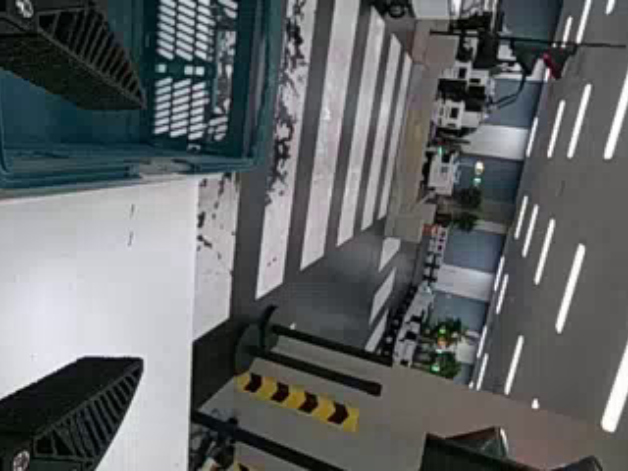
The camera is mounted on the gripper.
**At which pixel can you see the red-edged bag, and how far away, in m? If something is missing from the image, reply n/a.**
n/a

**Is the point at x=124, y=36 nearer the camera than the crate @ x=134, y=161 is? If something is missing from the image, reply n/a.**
no

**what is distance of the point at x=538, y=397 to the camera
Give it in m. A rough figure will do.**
About 6.0 m from the camera.

